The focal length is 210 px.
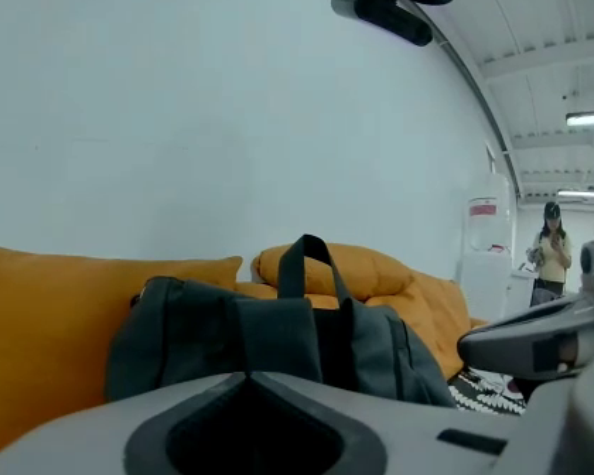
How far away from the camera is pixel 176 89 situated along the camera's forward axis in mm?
382

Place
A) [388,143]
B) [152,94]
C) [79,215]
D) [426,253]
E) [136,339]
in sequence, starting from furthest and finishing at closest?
[426,253]
[388,143]
[152,94]
[79,215]
[136,339]

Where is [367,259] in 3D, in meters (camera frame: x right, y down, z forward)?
(0.155, 0.046, 0.475)

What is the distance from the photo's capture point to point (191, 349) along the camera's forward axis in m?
0.122

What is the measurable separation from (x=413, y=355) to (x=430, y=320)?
0.297 meters

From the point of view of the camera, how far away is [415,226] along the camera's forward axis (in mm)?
872

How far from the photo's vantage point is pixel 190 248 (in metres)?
0.388

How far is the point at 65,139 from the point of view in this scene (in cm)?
25.1

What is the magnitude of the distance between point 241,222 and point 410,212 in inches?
27.75

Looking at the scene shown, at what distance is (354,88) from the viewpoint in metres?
0.705

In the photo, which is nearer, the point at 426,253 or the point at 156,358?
the point at 156,358

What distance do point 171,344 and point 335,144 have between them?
64.5 centimetres

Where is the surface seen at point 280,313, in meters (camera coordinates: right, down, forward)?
(-0.010, 0.050, 0.136)

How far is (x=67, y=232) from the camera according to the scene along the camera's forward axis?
0.824 feet

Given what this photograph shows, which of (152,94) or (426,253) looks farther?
(426,253)

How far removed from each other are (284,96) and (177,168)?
13.85 inches

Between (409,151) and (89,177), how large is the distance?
1065 mm

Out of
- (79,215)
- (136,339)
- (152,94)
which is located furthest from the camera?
(152,94)

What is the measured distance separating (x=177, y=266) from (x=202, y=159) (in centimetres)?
26.7

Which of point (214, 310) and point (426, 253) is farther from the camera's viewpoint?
point (426, 253)

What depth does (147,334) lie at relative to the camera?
0.119m

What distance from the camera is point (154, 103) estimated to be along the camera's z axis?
0.356 m

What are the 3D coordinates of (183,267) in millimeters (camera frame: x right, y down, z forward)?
(-146, 37, 247)
